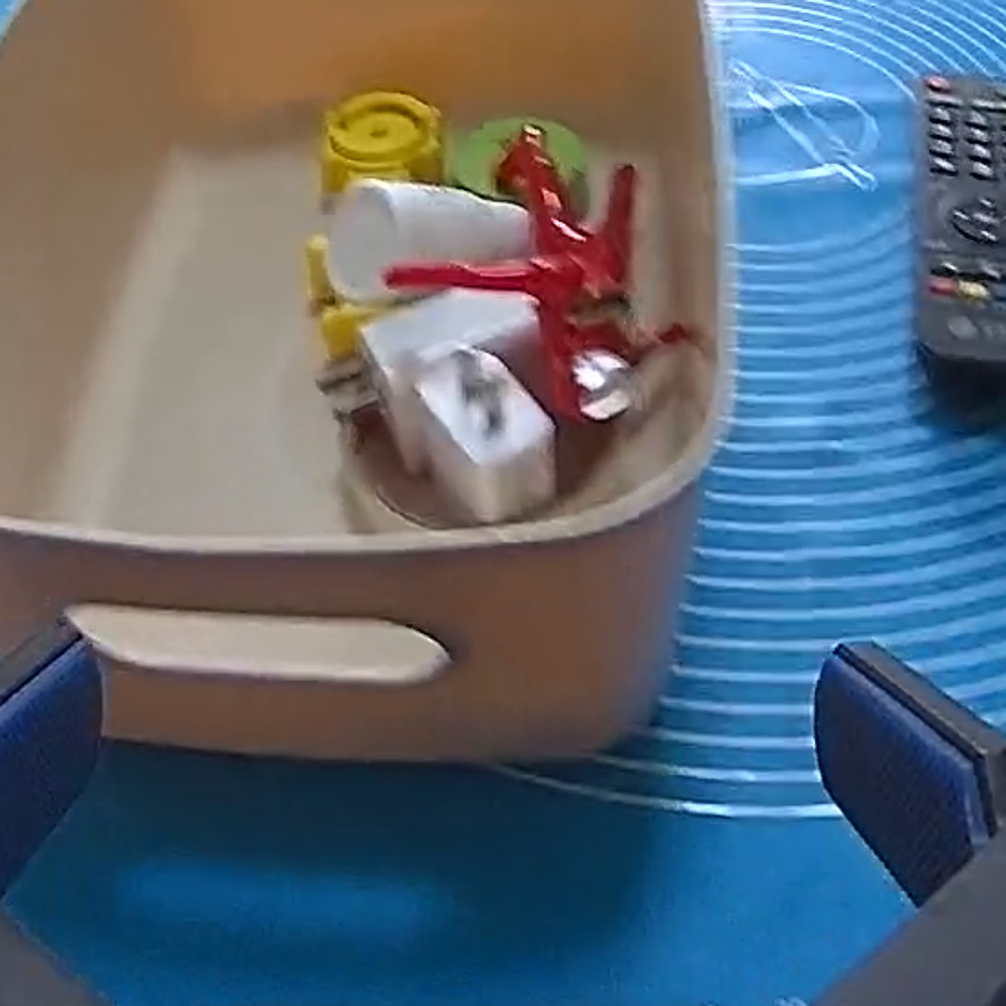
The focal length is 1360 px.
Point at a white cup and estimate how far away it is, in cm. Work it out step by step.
Pixel: (430, 235)
Opposite edges: (326, 241), (530, 241)
Size in the image = 530 − 326 = 204 px
Real size ≈ 6.0 cm
Distance = focal length × real size / size in the image = 1360 × 6.0 / 204 = 40.0 cm
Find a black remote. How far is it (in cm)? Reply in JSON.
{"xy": [985, 226], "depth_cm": 42.7}
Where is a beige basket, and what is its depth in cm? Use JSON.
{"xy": [30, 162], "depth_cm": 39.3}
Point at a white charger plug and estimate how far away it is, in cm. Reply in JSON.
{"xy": [473, 399], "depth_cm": 35.9}
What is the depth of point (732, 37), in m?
0.553
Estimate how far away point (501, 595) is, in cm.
25.8
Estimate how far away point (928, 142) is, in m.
0.463
